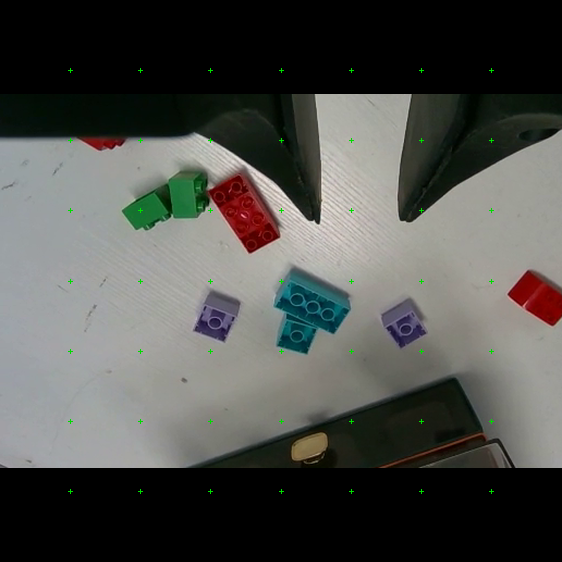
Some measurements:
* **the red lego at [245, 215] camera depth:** 35.5 cm
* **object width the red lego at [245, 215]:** 3.4 cm
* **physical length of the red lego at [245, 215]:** 6.2 cm
